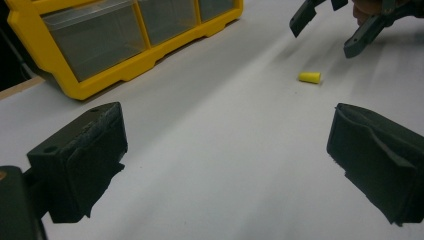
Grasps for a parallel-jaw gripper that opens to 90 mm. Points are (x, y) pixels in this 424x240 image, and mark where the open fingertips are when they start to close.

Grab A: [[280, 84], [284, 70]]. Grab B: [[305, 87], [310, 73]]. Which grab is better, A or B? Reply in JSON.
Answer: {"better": "B", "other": "misses"}

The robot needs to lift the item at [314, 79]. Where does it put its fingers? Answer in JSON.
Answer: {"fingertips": [[289, 76], [330, 84]]}

